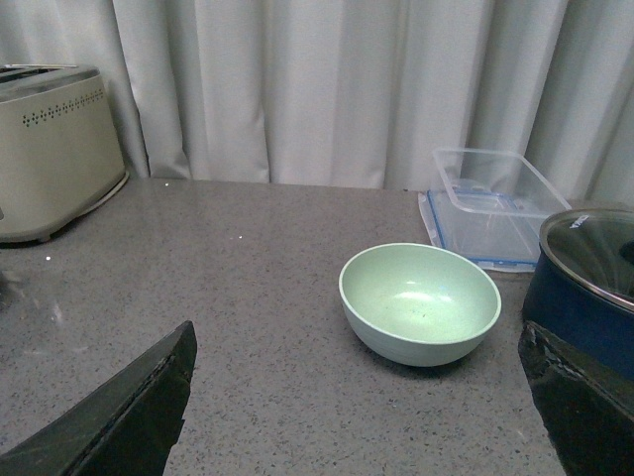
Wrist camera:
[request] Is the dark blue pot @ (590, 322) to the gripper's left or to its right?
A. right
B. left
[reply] A
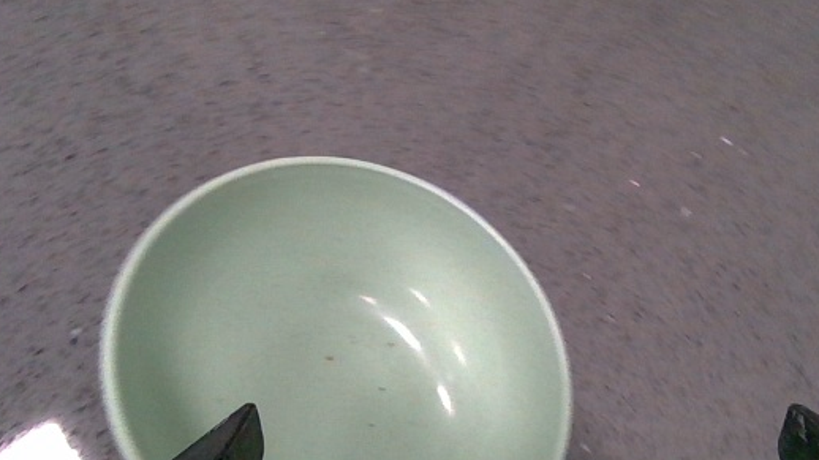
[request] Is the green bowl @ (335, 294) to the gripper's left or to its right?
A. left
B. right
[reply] A
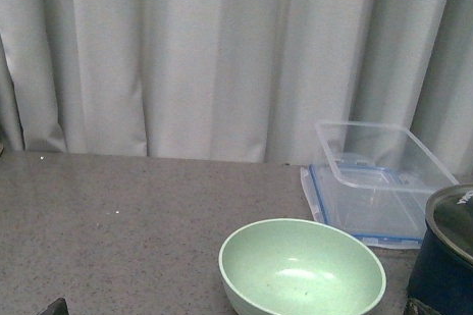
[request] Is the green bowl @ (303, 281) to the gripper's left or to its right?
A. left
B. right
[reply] B
